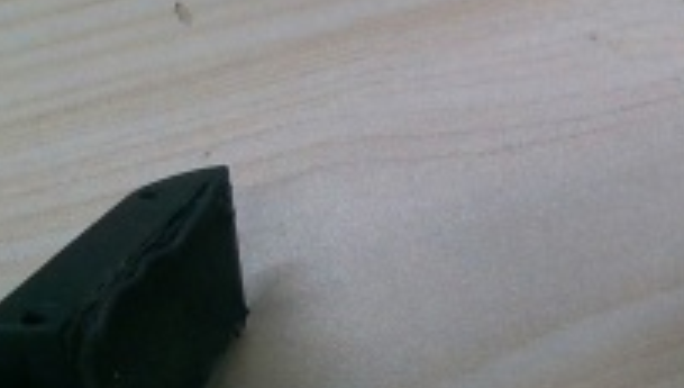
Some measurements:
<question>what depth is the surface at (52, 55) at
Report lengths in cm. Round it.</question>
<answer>13</answer>
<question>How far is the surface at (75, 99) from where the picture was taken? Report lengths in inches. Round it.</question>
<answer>5</answer>
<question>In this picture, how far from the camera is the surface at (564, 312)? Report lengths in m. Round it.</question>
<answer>0.10</answer>
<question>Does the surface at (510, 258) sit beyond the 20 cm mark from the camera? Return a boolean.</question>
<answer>False</answer>
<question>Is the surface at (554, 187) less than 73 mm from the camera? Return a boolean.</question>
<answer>False</answer>
